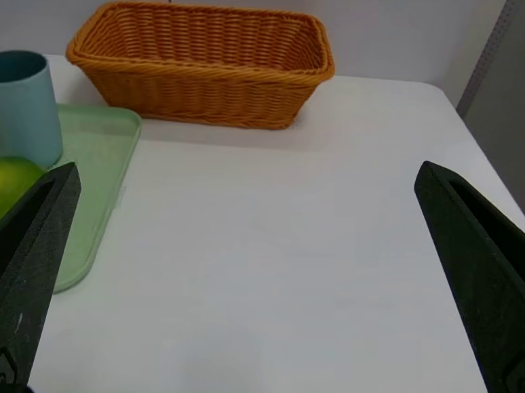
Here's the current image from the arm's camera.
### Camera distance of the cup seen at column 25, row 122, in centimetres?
40.2cm.

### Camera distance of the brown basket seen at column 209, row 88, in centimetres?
47.9cm.

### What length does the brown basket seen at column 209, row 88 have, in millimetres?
279mm.

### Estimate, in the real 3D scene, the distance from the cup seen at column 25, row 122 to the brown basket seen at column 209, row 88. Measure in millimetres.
192mm.

